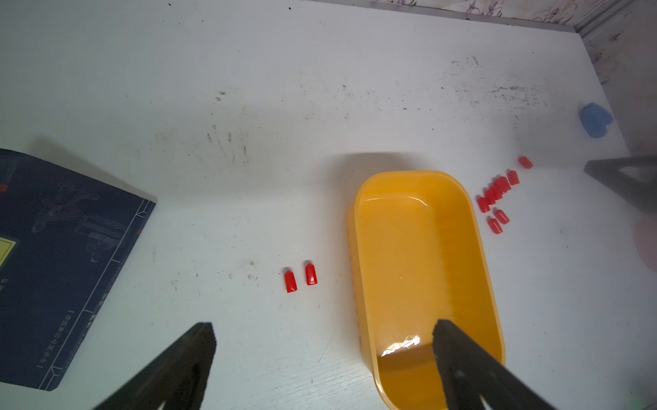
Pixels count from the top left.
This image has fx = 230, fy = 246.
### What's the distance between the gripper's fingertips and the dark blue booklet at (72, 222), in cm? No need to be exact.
30 centimetres

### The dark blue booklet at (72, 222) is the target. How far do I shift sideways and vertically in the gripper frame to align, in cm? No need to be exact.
left: 26 centimetres / down: 4 centimetres

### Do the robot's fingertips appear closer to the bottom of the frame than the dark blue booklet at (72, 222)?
yes

